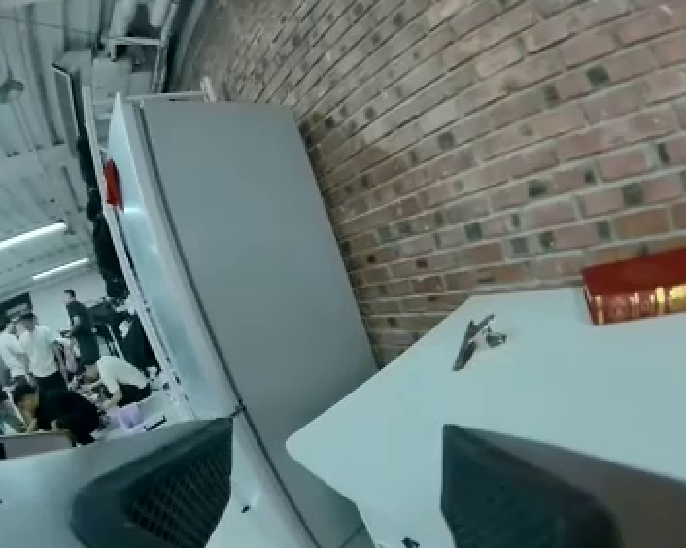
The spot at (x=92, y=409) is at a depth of 217 cm.
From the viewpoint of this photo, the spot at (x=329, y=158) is 97 cm away.
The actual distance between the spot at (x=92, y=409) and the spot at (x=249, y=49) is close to 331 cm.
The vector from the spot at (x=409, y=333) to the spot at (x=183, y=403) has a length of 91 cm.
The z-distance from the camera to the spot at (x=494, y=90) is 55 cm.
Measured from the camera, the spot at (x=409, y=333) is 95 cm away.
